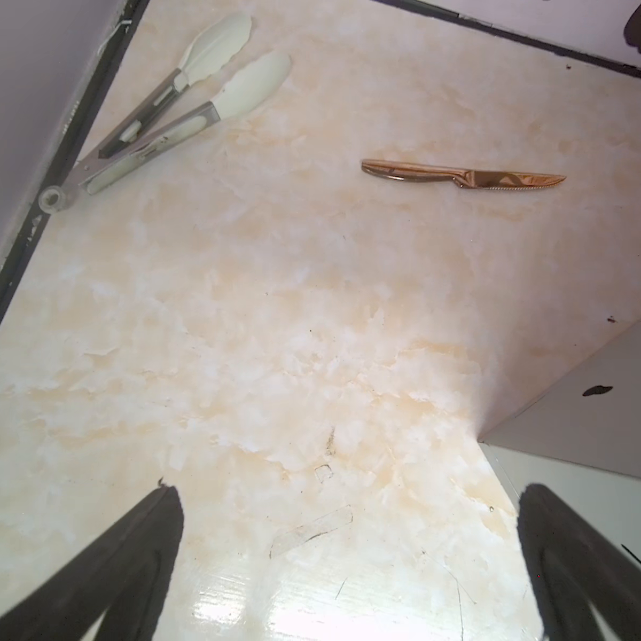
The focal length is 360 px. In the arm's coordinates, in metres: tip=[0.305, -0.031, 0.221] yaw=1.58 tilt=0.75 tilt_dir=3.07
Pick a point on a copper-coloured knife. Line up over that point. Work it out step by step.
Copper-coloured knife: at (474, 179)
Spot straight below the gripper: (322, 447)
Gap right in the image ≈ 0.151 m
Gap up in the image ≈ 0.239 m
Image right, in the arm's axes = (cos(yaw), sin(yaw)) = (cos(1.58), sin(1.58)) = (-0.009, 1.000)
Image up, in the arm's axes = (-sin(yaw), cos(yaw)) = (-1.000, -0.009)
Move = gap right · image right + gap up · image up = 0.151 · (-0.009, 1.000) + 0.239 · (-1.000, -0.009) = (-0.240, 0.149) m
Goal = tip + move = (0.305, -0.031) + (-0.240, 0.149) = (0.065, 0.118) m
Length of the move = √((-0.240)² + 0.149²) = 0.282 m
Already lined up (within 0.02 m)? 0.282 ≥ 0.02, so no
